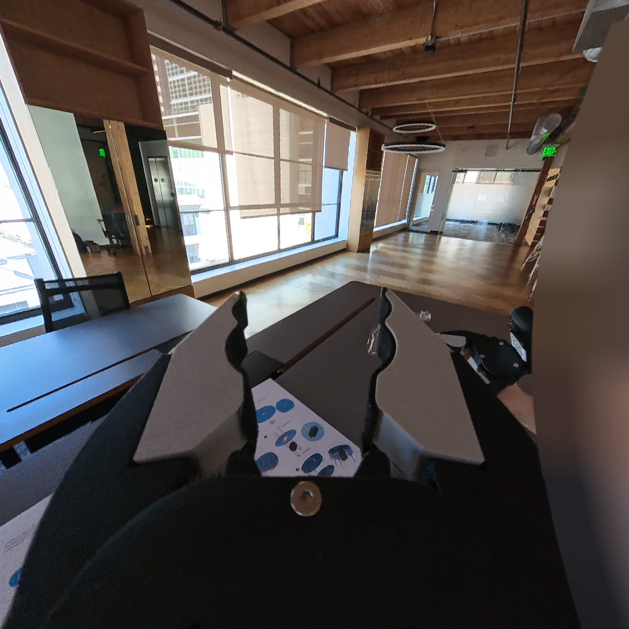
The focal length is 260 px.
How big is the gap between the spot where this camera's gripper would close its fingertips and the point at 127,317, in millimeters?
1936

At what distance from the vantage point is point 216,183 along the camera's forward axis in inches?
148.29

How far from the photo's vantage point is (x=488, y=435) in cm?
6.4

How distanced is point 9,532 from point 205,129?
13.410ft

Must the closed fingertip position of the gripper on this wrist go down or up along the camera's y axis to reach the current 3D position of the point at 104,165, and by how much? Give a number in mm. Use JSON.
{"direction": "up", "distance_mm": 1217}

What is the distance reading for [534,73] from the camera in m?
4.186

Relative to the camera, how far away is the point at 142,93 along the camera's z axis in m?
2.437

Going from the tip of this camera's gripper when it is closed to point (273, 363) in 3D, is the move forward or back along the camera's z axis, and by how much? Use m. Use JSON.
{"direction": "forward", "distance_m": 0.483}

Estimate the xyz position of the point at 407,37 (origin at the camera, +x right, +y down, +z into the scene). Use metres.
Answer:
(1.081, -3.237, 3.084)

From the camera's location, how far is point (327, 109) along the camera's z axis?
15.879ft

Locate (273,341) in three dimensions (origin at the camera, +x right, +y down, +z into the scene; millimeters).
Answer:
(-113, 74, 728)

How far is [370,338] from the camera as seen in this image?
2.425ft

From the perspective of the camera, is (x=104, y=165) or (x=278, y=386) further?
(x=104, y=165)

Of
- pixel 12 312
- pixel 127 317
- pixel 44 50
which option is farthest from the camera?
pixel 12 312

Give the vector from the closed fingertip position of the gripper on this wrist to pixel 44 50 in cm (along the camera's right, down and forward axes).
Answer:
(-200.5, -194.2, 180.4)

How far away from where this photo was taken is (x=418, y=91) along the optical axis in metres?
4.916

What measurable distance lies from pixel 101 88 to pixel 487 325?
11.176ft

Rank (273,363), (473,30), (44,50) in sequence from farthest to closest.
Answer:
1. (473,30)
2. (44,50)
3. (273,363)

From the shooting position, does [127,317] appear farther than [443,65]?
No

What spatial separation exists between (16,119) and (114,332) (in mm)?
1835

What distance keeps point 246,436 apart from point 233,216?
4.571 m

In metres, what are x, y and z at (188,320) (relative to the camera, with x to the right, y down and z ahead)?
(-0.794, 0.036, 1.668)

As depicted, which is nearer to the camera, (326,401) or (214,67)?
(326,401)

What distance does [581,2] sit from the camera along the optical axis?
94.42 inches

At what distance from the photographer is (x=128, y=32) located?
227.9 cm

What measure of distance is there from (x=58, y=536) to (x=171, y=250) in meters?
3.255

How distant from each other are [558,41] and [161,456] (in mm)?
5593
